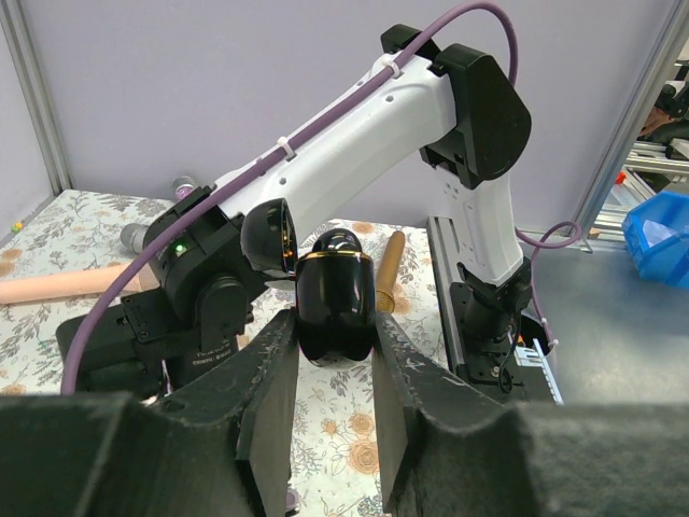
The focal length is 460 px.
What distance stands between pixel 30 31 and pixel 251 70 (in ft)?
1.200

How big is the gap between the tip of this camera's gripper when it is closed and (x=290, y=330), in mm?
29

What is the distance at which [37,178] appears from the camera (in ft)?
2.788

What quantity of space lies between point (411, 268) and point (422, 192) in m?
0.191

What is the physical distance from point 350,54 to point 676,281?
688 millimetres

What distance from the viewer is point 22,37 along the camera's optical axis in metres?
0.745

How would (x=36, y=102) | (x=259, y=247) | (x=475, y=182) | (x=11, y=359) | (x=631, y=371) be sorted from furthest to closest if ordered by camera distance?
1. (x=36, y=102)
2. (x=631, y=371)
3. (x=11, y=359)
4. (x=475, y=182)
5. (x=259, y=247)

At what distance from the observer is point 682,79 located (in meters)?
0.896

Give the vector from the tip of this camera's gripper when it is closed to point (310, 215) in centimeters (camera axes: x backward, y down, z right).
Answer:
(-16.7, -4.9, -2.0)

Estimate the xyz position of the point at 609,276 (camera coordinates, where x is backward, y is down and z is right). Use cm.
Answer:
(-83.1, 3.2, 47.7)

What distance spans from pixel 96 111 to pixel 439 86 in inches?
29.27

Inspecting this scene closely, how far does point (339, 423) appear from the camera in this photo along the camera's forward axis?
1.760ft

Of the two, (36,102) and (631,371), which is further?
(36,102)

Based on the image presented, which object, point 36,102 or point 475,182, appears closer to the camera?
point 475,182

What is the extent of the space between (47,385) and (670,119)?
157.4cm

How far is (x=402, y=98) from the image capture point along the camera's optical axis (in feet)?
1.032

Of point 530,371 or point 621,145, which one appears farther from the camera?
point 621,145

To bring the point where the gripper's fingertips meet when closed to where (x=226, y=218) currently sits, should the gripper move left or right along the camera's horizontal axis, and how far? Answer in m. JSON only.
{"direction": "left", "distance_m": 0.073}

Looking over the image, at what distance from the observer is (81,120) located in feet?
2.764

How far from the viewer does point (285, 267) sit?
5.05 inches

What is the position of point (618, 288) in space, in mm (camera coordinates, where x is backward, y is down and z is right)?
(-801, 52, 475)

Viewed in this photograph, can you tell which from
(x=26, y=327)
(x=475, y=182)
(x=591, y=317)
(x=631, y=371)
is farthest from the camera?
(x=591, y=317)

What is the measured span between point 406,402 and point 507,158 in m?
0.348

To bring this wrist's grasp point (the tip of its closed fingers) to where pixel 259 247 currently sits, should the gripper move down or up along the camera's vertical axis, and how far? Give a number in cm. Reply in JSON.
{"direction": "up", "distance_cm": 2.3}

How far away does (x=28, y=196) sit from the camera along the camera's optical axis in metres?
0.832

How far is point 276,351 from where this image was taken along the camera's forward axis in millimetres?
105

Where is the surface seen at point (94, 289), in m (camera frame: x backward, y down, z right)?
(-0.651, 0.044, -0.356)
